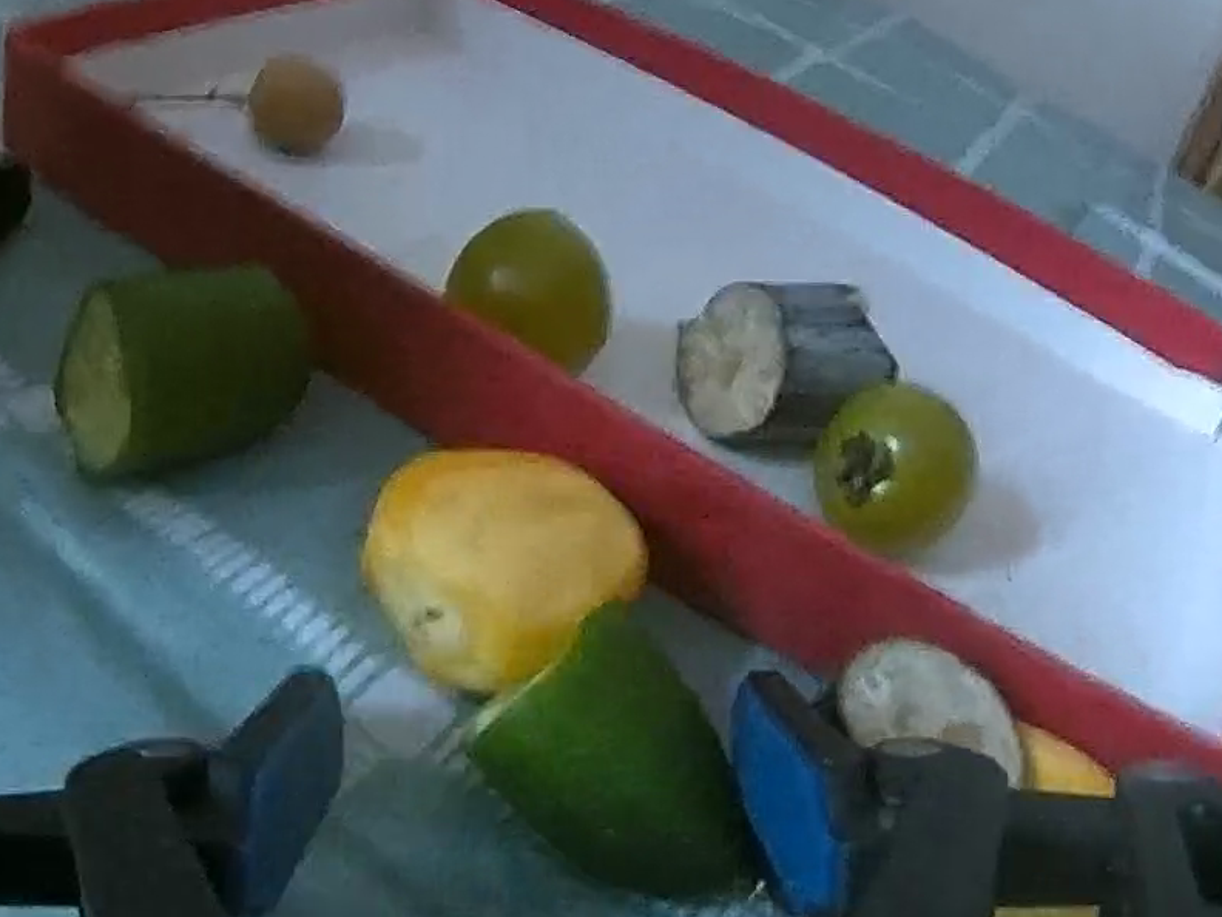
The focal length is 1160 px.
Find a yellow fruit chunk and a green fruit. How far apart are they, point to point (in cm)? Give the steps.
Yellow fruit chunk: pixel (485, 550), depth ~ 17.2 cm
Green fruit: pixel (528, 272), depth ~ 22.9 cm
Offset in the image plane ~ 4.9 cm
Depth offset = 22.9 - 17.2 = 5.7 cm
Straight-line distance = sqrt(offset in the image plane**2 + depth offset**2) = sqrt(4.9**2 + 5.7**2) = 7.5 cm
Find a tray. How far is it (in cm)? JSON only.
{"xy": [1119, 564], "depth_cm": 25.0}
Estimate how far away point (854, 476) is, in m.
0.216
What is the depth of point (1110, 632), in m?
0.230
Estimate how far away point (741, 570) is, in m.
0.190
